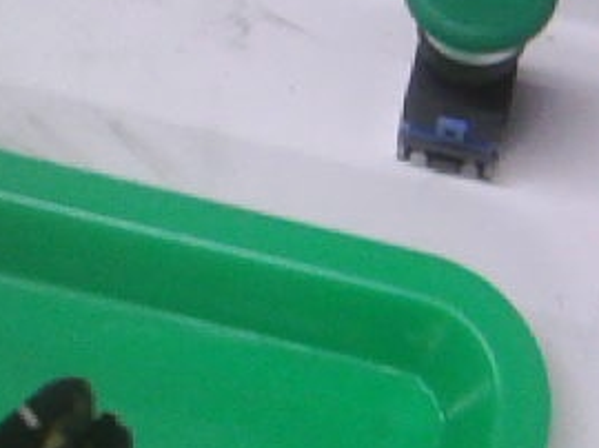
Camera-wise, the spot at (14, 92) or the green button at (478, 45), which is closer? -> green button at (478, 45)
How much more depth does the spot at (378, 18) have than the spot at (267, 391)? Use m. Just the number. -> 0.048
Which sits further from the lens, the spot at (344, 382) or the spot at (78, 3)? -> spot at (78, 3)
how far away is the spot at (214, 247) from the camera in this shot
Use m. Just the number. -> 0.276
